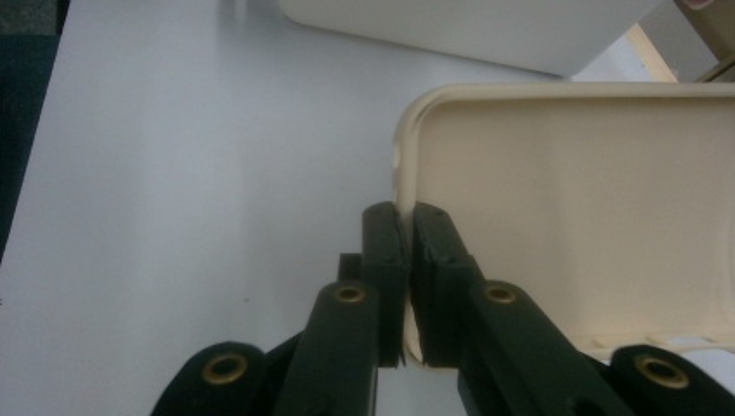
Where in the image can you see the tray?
(588, 226)

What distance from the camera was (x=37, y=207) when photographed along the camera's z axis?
15.9cm

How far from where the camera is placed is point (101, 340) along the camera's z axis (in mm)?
146

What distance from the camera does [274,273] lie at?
0.584ft

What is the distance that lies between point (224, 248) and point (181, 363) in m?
0.051

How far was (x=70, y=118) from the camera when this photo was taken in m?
0.180

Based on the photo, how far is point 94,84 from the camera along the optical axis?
19.2cm

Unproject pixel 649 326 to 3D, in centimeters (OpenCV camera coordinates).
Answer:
(8.4, 3.6, 11.2)

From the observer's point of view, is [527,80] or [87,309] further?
[527,80]

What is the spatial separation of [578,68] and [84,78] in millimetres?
346

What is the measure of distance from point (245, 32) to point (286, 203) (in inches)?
4.86

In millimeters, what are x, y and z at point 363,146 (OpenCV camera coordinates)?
(-2, -37, 228)

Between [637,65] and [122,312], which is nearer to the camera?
[122,312]

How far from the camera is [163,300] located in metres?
0.159

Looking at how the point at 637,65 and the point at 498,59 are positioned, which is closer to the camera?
the point at 498,59

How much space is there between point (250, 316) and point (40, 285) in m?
0.081

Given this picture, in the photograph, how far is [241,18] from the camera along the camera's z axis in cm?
24.3

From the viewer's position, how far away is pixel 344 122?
23.2cm
